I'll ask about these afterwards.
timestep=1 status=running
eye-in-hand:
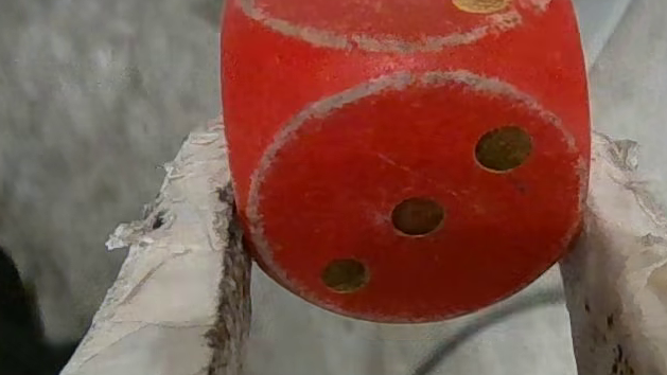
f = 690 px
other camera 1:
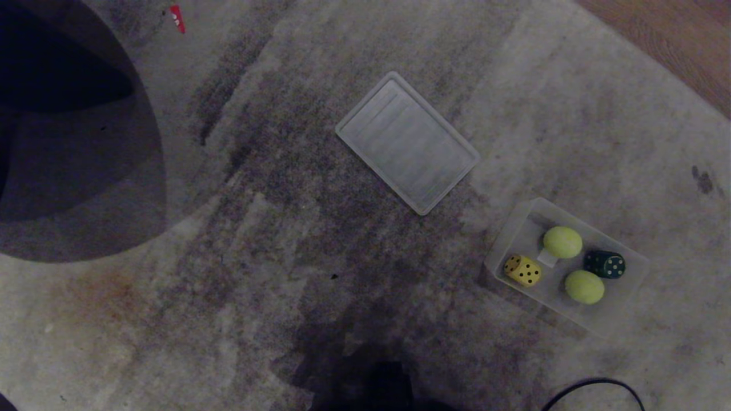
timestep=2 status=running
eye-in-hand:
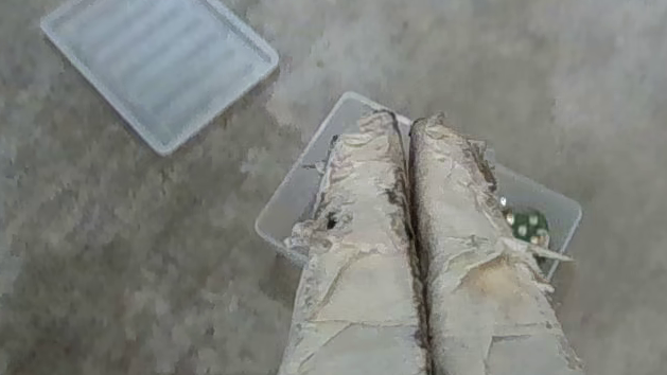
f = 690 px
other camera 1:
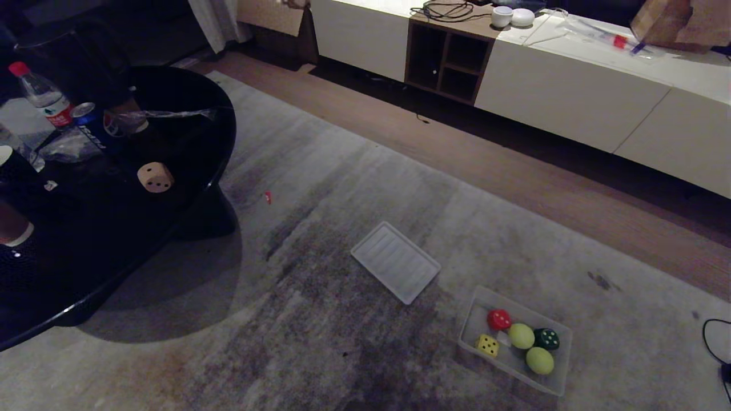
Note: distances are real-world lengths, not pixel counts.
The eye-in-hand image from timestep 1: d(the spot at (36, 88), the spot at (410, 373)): 36 centimeters
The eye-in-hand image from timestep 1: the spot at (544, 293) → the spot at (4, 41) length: 45 centimeters
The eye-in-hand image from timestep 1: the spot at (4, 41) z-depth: 50 centimeters
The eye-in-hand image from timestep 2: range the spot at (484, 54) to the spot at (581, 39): 12 centimeters
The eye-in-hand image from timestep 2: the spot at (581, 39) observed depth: 80 centimeters
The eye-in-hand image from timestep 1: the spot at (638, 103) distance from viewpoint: 48 centimeters
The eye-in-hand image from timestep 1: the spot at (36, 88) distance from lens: 51 centimeters
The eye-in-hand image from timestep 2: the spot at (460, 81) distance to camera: 79 centimeters
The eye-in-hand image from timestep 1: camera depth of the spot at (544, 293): 52 centimeters
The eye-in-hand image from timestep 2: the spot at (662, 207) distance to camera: 71 centimeters
